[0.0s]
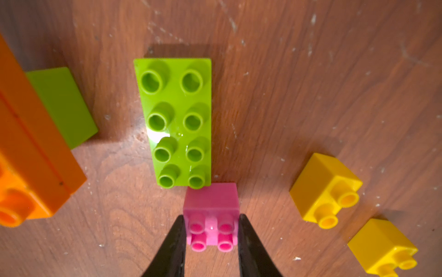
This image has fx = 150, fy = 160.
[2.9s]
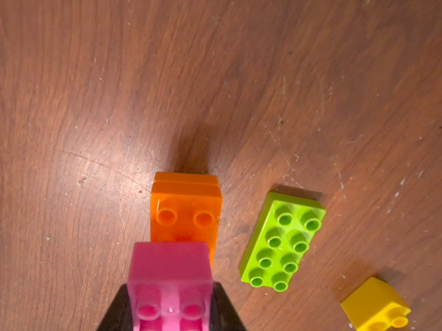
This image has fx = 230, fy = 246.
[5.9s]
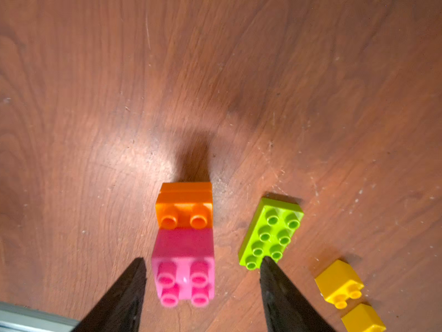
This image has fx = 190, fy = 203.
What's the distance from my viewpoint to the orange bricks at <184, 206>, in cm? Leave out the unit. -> 10.1
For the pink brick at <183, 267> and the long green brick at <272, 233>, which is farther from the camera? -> long green brick
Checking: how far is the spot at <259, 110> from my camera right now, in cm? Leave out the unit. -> 12.0
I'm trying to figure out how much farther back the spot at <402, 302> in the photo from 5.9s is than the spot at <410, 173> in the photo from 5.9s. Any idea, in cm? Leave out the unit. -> 7.1
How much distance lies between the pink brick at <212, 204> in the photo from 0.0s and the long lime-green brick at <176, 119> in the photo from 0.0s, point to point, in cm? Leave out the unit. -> 4.7
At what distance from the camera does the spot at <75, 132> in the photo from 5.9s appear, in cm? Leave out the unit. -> 11.8
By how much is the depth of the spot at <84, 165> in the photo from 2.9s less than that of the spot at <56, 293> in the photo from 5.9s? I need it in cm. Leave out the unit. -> 6.5
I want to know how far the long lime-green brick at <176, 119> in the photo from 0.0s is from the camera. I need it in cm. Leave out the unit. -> 7.0
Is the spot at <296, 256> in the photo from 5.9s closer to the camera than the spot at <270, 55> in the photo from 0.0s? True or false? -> False.
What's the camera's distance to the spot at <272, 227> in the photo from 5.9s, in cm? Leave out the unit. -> 14.9
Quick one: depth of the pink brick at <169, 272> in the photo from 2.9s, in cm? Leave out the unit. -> 8.2
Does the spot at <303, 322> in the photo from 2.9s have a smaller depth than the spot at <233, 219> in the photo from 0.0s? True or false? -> False.
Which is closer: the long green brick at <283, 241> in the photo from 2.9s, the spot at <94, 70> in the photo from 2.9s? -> spot at <94, 70> in the photo from 2.9s
